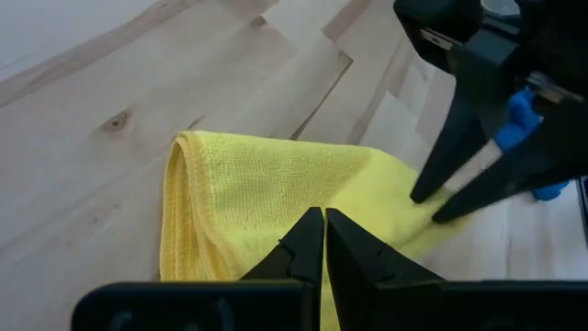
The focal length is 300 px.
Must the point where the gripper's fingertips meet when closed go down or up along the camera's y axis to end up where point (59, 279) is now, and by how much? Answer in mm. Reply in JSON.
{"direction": "down", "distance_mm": 23}

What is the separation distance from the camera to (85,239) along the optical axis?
0.122 meters

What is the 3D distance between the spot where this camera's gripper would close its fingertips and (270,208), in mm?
54

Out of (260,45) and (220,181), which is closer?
(220,181)

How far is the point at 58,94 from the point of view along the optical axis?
0.139 meters

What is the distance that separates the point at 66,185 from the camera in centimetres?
12.6

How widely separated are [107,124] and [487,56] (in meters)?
0.179

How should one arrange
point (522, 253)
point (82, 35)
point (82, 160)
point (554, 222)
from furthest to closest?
point (554, 222), point (522, 253), point (82, 35), point (82, 160)

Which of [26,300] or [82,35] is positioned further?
[82,35]

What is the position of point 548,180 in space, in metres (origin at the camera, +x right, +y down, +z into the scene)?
(0.107, 0.005, 0.125)

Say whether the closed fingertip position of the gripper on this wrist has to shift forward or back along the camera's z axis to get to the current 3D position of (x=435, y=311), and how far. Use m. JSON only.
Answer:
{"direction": "back", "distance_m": 0.073}

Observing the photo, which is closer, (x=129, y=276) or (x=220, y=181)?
(x=129, y=276)

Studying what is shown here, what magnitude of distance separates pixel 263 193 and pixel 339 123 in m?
0.093

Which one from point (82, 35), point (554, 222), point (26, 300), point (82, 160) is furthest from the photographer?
point (554, 222)

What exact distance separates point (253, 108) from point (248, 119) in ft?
0.035

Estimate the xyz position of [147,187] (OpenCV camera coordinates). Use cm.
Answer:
(-7.1, 0.9, 14.1)

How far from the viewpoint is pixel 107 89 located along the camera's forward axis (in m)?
0.151

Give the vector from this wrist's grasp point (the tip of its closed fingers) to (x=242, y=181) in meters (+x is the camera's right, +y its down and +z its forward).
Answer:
(-0.038, -0.013, 0.041)

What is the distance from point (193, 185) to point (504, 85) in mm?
150

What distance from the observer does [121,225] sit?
0.425ft

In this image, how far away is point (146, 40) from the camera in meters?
0.174

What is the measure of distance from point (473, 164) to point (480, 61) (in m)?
0.184

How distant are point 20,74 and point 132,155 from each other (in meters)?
0.061

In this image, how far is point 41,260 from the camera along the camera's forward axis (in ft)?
0.370

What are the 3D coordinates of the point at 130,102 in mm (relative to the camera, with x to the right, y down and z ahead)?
(-87, -35, 154)

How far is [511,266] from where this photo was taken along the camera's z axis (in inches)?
9.55

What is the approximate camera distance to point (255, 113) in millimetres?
188
